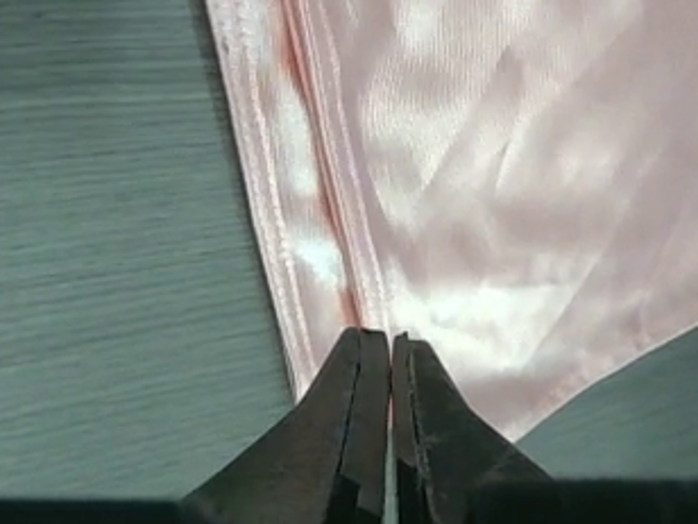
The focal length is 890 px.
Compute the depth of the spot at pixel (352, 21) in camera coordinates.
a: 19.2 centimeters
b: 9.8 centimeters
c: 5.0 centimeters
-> a
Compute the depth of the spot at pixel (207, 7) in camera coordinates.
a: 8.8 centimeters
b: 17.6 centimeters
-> b
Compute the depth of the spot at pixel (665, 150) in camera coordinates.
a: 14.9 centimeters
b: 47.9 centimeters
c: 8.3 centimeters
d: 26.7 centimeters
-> d
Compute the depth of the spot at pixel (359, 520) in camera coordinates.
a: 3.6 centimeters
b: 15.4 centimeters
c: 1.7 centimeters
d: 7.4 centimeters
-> d
